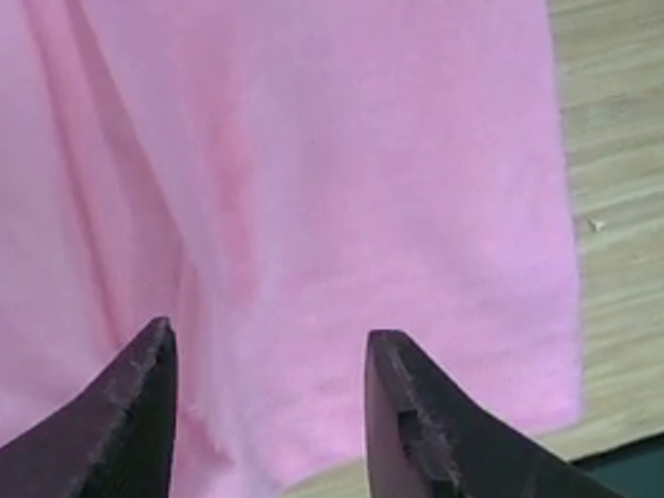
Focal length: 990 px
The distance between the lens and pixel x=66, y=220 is 0.225 meters.
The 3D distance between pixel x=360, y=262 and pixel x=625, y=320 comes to 0.074 meters.
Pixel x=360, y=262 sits 0.243 meters from the camera.
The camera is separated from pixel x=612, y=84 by 0.245 meters.
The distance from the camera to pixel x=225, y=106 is 0.227 meters.
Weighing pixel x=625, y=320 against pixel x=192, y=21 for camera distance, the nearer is pixel x=192, y=21.
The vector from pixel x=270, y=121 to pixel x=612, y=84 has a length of 0.086 meters.
